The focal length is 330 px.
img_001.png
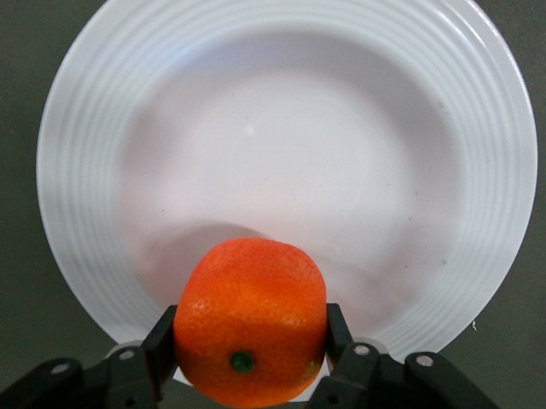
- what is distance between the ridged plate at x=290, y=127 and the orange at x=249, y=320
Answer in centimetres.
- 8.9 cm
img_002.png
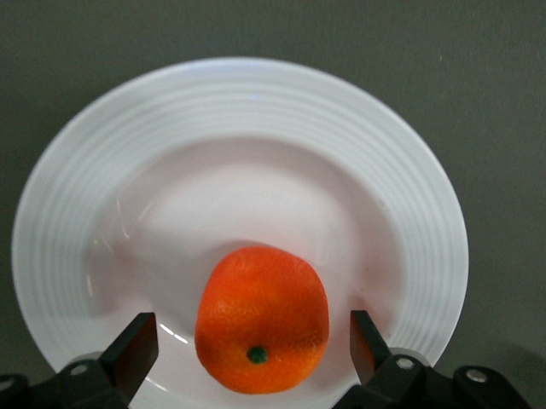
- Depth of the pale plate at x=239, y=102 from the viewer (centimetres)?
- 14.2 cm
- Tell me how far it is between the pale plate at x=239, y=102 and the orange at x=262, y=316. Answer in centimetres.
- 9.2 cm
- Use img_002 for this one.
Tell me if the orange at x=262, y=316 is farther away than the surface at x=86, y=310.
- no
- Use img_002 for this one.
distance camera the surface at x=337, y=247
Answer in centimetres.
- 17.6 cm
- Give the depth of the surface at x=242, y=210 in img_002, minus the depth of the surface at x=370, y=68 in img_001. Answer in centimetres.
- 3.0 cm
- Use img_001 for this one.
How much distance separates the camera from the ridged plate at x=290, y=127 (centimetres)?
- 15.6 cm
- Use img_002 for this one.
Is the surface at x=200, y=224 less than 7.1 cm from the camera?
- no
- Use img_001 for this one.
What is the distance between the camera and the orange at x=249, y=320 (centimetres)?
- 12.0 cm
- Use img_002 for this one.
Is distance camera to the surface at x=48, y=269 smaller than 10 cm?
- no
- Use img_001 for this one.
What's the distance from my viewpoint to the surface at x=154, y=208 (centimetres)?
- 16.1 cm
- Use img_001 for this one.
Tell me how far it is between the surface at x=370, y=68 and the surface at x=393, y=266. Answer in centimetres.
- 9.7 cm
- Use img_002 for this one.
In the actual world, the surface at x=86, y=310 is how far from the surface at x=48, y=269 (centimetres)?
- 2.9 cm
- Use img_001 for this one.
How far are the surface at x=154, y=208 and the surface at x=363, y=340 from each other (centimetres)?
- 11.2 cm
